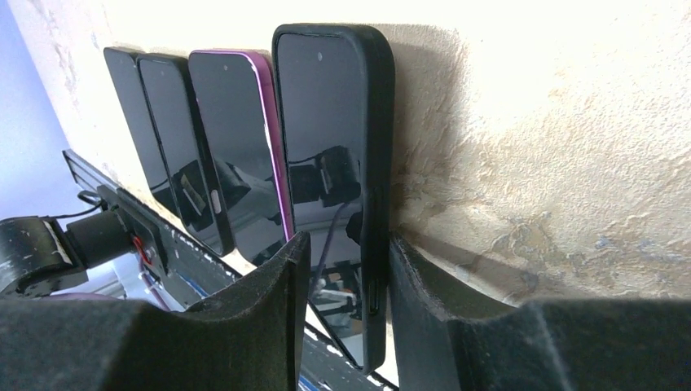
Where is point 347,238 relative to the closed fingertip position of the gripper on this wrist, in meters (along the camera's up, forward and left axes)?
(-0.001, 0.007, 0.000)

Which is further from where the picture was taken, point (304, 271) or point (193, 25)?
point (193, 25)

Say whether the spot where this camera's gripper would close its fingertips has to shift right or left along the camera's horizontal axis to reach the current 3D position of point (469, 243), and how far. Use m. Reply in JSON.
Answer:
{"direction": "right", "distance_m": 0.046}

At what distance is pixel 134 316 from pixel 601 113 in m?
0.110

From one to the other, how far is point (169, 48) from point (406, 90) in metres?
0.189

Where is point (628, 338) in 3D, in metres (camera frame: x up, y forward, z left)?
(-0.012, 0.032, -0.025)

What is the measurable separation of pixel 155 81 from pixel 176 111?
1.14 inches

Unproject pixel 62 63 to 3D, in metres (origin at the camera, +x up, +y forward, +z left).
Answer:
(0.171, 0.435, 0.361)

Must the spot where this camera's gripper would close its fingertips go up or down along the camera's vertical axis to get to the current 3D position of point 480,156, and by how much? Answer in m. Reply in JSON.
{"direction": "up", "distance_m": 0.030}

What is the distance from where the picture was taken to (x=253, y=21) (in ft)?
0.551

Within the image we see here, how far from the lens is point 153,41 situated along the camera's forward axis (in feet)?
0.811

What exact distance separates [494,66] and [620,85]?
0.032 meters

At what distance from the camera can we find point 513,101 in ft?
0.345

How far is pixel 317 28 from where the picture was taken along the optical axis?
0.420 ft

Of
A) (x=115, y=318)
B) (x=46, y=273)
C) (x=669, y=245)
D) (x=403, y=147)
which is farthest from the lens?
(x=46, y=273)

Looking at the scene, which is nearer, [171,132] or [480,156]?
[480,156]

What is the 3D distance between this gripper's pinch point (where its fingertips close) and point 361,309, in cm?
3.9

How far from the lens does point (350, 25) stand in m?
0.124

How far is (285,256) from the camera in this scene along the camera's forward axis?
0.363ft

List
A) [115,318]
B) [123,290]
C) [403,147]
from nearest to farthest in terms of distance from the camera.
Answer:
[115,318] → [403,147] → [123,290]

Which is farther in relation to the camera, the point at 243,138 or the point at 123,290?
the point at 123,290

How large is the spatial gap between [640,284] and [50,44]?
1.976ft

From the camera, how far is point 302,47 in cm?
13.7

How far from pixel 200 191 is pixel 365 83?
186 mm

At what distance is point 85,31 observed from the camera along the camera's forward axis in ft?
1.090

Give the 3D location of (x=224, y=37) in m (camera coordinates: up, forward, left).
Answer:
(0.088, 0.189, 0.069)

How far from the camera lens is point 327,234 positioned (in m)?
0.168
